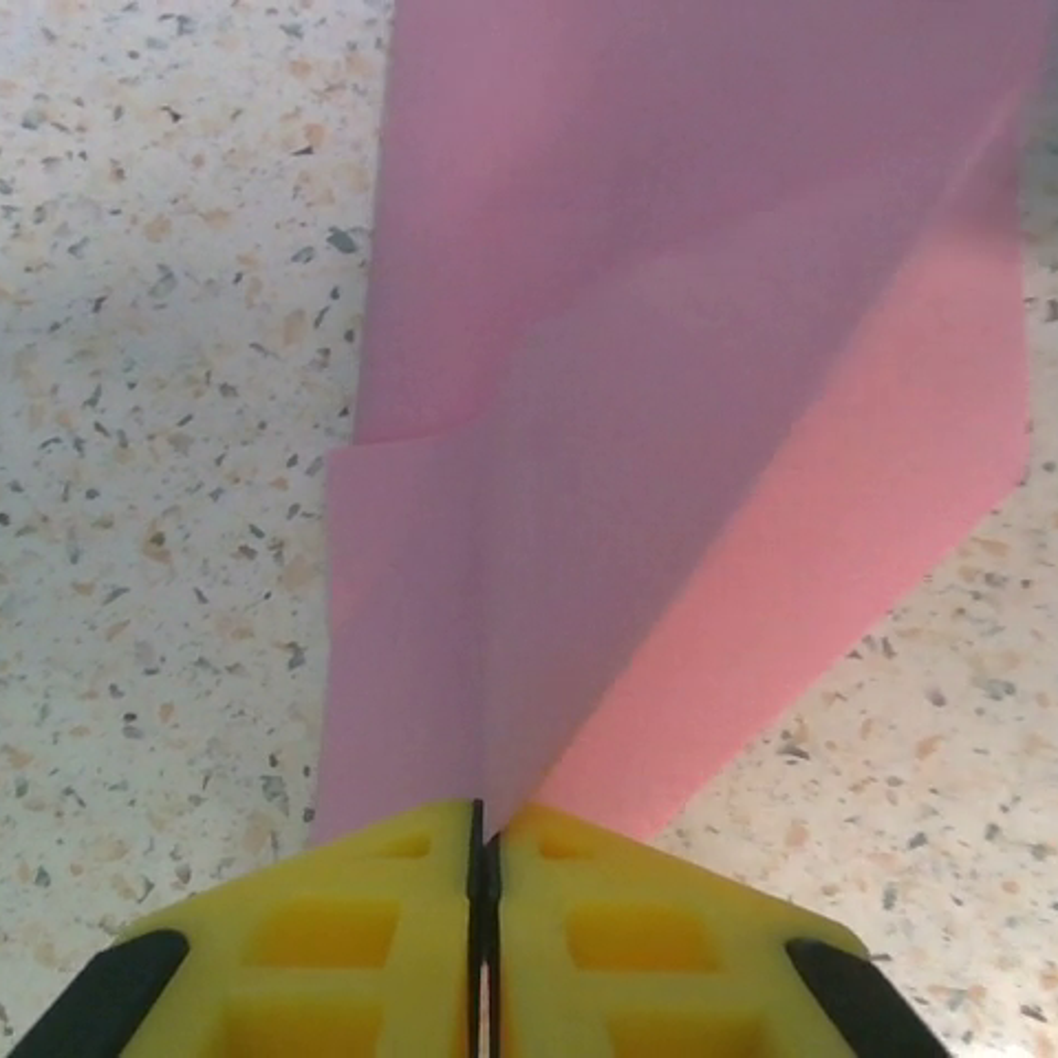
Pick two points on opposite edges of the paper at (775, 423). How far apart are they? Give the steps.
Real span ~ 9.5 cm
Endpoints: (358, 407), (1023, 433)
Apparent span = sqrt((1023 - 358)**2 + (433 - 407)**2) = 666 px
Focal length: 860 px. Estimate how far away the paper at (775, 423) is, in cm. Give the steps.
Distance = focal length * real span / apparent span = 860 * 9.5 / 666 = 12.3 cm
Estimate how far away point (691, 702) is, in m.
0.117
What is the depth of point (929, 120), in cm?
13.0
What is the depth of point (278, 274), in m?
0.127
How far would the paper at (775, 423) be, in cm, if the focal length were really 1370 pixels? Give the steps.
Distance = focal length * real span / apparent span = 1370 * 9.5 / 666 = 19.5 cm
